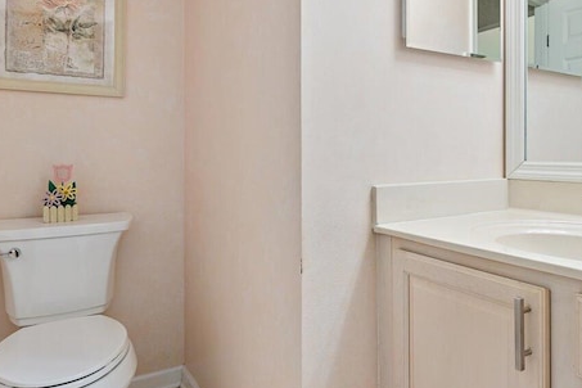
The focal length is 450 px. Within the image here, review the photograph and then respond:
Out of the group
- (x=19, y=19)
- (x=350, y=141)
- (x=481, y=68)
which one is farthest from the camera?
(x=19, y=19)

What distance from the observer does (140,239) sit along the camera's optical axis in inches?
75.6

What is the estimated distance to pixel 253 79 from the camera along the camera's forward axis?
130cm

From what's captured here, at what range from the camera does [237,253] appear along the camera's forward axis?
1.43m

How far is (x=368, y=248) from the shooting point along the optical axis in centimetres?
116

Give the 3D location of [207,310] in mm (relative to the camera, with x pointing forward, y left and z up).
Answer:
(1704, 309, -438)

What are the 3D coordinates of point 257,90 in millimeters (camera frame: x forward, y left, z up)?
(1271, 90, 287)

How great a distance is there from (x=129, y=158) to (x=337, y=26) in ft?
3.73

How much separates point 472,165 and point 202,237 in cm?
103

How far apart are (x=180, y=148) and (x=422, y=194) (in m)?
1.16

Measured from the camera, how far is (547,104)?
140 cm

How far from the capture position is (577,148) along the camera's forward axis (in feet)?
4.27

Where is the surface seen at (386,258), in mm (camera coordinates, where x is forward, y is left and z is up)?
(1146, -249, -170)

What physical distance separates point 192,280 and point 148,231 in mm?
276

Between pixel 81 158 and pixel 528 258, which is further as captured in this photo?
pixel 81 158

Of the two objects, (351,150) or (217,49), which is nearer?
(351,150)

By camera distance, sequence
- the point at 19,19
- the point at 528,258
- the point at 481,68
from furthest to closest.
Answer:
the point at 19,19, the point at 481,68, the point at 528,258

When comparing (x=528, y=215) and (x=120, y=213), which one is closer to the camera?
(x=528, y=215)

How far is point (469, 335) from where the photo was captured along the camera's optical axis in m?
0.90

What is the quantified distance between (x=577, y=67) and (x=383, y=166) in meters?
0.75

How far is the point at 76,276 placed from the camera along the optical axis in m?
1.62

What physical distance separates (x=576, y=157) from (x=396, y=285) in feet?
2.36

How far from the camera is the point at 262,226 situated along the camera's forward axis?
1251mm
